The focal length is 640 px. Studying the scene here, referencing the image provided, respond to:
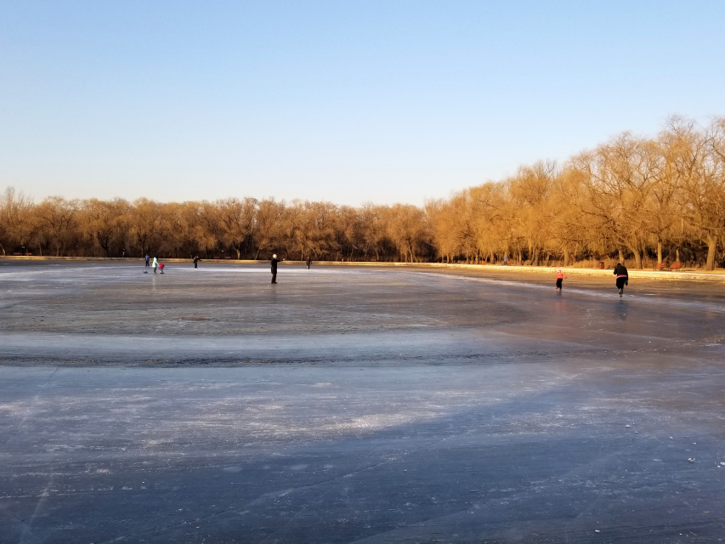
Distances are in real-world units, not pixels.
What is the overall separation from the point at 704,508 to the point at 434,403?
3403mm

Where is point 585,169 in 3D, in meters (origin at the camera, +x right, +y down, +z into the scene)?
(20.65, -9.49, 58.00)

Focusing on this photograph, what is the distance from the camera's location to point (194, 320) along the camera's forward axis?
52.5 ft

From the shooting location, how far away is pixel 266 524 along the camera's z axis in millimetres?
3876

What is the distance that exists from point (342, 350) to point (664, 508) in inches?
297

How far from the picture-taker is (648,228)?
52084 mm

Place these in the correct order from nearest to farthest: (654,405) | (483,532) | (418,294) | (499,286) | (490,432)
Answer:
(483,532), (490,432), (654,405), (418,294), (499,286)

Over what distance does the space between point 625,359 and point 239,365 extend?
244 inches

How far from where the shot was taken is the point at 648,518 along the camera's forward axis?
12.8ft

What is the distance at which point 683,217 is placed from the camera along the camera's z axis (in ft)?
165

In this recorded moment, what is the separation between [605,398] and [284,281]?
30.0m

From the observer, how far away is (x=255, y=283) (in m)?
34.4

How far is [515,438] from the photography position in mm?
5692

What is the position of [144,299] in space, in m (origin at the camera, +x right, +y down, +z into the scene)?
(-7.58, 0.96, 22.41)

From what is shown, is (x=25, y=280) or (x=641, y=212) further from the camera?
(x=641, y=212)

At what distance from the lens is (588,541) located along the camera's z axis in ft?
11.8

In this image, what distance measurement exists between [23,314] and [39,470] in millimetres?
13554

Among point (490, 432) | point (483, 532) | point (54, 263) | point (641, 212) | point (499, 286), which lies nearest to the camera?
point (483, 532)

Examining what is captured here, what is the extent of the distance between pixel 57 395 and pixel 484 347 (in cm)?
706

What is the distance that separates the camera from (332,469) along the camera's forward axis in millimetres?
4841

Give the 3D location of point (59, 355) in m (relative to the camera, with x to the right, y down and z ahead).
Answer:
(-4.92, 1.36, 10.53)

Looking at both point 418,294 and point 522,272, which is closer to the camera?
point 418,294
